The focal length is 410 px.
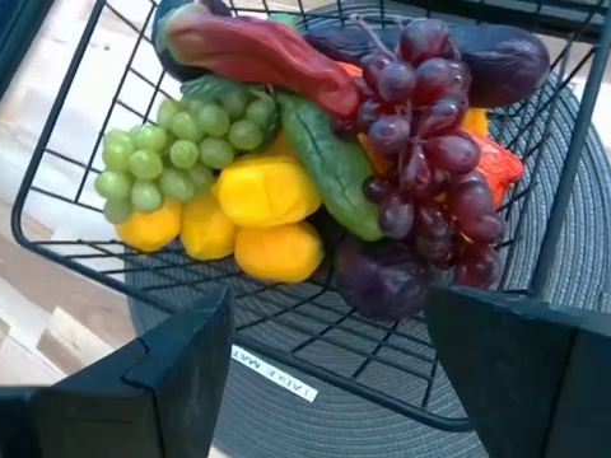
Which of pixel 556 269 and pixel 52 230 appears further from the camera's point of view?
pixel 52 230

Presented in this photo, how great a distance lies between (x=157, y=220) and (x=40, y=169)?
0.233 meters

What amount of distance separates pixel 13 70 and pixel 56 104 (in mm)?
269

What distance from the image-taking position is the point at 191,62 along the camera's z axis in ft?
0.793

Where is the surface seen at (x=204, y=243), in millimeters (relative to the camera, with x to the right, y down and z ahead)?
(-73, 11, 295)

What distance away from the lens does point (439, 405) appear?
26.9cm

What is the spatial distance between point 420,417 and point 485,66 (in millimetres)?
179

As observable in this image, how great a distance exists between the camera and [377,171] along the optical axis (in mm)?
226

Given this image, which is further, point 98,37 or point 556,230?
point 98,37

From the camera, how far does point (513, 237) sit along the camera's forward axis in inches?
10.80

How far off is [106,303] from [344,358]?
0.217 metres

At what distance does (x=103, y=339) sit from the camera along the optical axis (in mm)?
353

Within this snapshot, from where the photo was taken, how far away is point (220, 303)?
91mm

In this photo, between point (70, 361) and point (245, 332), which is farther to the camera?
point (70, 361)

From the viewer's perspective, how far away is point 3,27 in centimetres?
46.6

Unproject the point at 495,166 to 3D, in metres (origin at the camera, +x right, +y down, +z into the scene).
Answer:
(0.097, -0.032, 0.214)

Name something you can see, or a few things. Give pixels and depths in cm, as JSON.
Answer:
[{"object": "cucumber", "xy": [326, 162], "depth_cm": 23.2}, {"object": "red chilli", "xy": [259, 51], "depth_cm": 21.2}, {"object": "eggplant", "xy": [500, 62], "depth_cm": 21.8}]

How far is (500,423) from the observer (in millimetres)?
75
